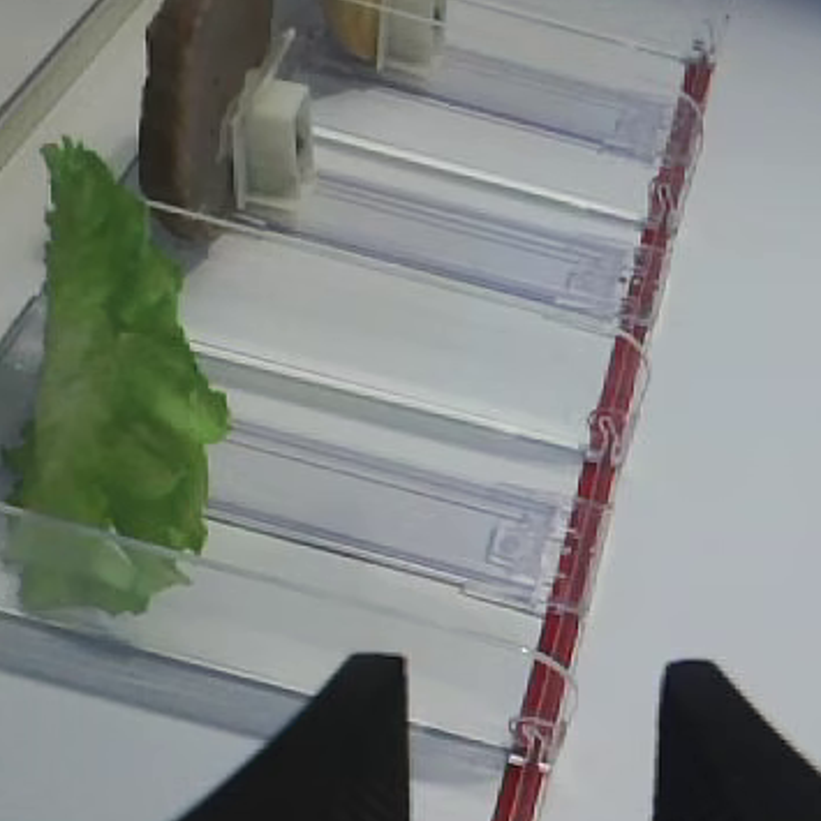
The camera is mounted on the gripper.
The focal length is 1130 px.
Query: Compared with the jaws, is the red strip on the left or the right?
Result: right
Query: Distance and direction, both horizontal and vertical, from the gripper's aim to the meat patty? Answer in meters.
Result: 0.099 left, 0.053 up
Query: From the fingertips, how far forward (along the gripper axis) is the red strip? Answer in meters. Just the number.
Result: 0.227
